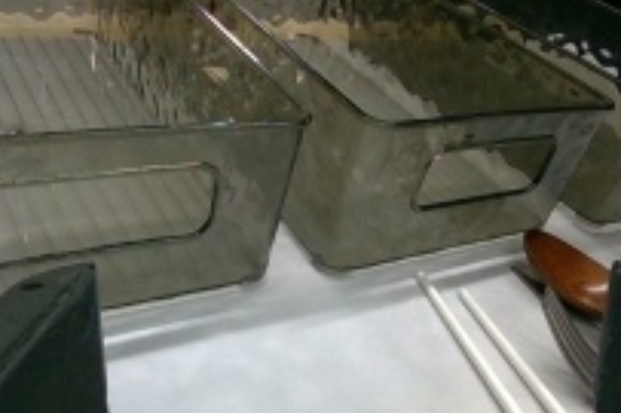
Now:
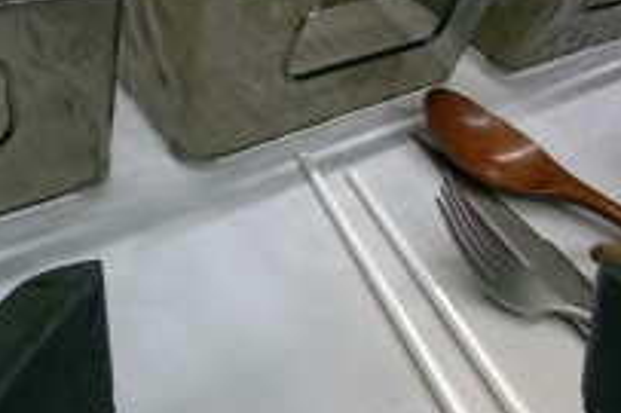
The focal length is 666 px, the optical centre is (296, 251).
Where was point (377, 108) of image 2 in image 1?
[482, 245]
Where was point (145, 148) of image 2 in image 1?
[293, 259]
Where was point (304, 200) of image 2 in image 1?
[423, 309]
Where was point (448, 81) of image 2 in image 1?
[543, 227]
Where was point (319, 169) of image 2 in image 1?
[435, 287]
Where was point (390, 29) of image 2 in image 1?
[489, 187]
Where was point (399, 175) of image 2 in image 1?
[503, 298]
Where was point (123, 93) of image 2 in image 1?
[274, 219]
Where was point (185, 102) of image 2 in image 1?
[331, 220]
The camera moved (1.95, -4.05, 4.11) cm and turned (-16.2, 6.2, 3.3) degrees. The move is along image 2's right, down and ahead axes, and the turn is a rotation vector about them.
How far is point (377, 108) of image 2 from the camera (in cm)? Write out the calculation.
Match in image 1: (482, 245)
Lens distortion: small
With the camera's turn undone = (482, 245) rotated by (16.2, -6.2, -3.3) degrees = (406, 44)
Disparity in y = 44 - 108 = -64 px
Pixels from centre = 44 - 251 = -207 px
Depth = (focal length × move down - pixels from centre × move ahead) / disparity = (666 × (-4.05) - (-207) × 4.11) / (-64) = (-2697.3 - (-850.77)) / (-64) = -1846.53 / (-64) = 28.9 cm
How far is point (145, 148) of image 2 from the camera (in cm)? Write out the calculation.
Match in image 1: (293, 259)
Lens distortion: small
With the camera's turn undone = (293, 259) rotated by (16.2, -6.2, -3.3) degrees = (214, 68)
Disparity in y = 68 - 148 = -80 px
Pixels from centre = 68 - 251 = -183 px
Depth = (focal length × move down - pixels from centre × move ahead) / disparity = (666 × (-4.05) - (-183) × 4.11) / (-80) = (-2697.3 - (-752.13)) / (-80) = -1945.17 / (-80) = 24.3 cm
